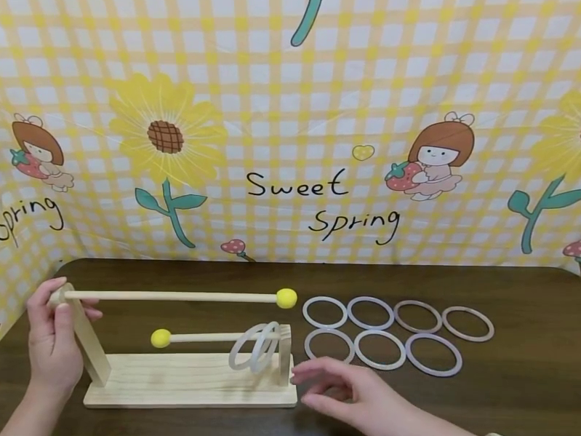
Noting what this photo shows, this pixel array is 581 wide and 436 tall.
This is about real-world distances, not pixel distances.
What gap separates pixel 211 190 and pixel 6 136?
361mm

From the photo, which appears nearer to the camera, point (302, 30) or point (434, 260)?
point (302, 30)

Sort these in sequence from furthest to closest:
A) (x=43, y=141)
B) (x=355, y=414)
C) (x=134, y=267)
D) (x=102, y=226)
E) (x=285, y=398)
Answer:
(x=134, y=267) > (x=102, y=226) > (x=43, y=141) > (x=285, y=398) > (x=355, y=414)

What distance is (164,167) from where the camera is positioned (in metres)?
0.553

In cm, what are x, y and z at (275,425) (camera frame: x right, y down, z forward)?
(-1.9, 28.5, 43.7)

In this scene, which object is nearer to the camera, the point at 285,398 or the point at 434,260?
the point at 285,398

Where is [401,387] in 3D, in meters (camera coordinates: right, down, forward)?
(0.149, 0.256, 0.503)

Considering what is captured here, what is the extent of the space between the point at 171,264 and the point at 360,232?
1.260 ft

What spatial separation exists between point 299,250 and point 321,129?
0.919ft

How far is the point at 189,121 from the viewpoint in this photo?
0.493 m

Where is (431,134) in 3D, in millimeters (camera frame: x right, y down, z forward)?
(201, -135, 544)

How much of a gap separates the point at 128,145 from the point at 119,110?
0.067m

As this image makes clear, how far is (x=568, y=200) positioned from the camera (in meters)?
0.653

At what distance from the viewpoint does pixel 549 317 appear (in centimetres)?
62.5

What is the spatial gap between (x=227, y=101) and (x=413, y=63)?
24.2 centimetres

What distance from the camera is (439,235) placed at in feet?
2.223

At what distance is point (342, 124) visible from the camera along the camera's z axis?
506mm

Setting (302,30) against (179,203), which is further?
(179,203)

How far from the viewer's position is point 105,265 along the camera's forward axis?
0.695 m

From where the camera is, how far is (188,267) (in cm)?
71.1

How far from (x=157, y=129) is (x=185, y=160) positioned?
66 millimetres

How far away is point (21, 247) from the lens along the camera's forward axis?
59.1 cm

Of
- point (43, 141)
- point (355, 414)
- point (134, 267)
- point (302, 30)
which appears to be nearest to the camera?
point (355, 414)
